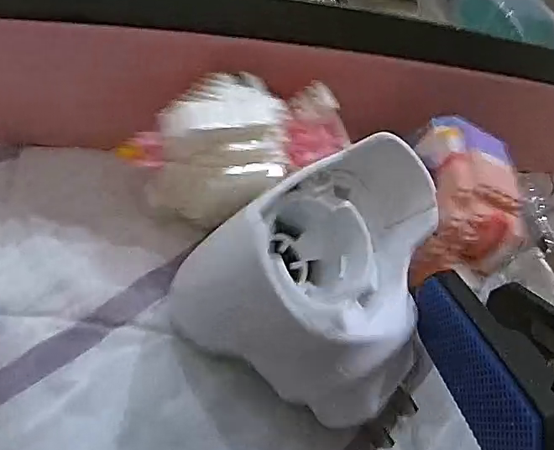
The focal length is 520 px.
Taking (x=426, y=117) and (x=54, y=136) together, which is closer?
(x=54, y=136)

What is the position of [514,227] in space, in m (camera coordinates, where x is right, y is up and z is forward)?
(0.060, -0.003, 0.121)

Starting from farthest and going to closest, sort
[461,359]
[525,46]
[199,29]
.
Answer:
[525,46]
[199,29]
[461,359]

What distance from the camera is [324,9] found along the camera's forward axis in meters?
0.120

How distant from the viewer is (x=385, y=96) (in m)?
0.147

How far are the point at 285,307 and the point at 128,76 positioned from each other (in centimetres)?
7.2

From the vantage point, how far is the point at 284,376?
0.110 metres

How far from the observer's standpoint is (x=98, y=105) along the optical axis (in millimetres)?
130

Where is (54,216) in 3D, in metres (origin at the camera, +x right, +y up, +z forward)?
(-0.059, 0.001, 0.129)

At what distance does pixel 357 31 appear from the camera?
126 millimetres

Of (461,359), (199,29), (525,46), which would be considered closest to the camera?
(461,359)

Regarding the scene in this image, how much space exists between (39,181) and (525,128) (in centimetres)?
16.7

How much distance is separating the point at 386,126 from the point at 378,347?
0.081 metres

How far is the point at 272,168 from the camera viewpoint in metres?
0.119

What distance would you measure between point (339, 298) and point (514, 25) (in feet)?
0.408

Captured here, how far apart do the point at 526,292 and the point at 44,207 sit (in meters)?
0.140

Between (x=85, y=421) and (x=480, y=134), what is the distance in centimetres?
12.0

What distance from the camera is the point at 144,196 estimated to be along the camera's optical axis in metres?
0.141

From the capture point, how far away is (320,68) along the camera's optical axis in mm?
133

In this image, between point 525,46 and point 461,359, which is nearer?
point 461,359

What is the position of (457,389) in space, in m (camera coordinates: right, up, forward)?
(0.037, -0.034, 0.097)

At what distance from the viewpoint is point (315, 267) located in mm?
113

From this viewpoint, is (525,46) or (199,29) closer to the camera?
(199,29)
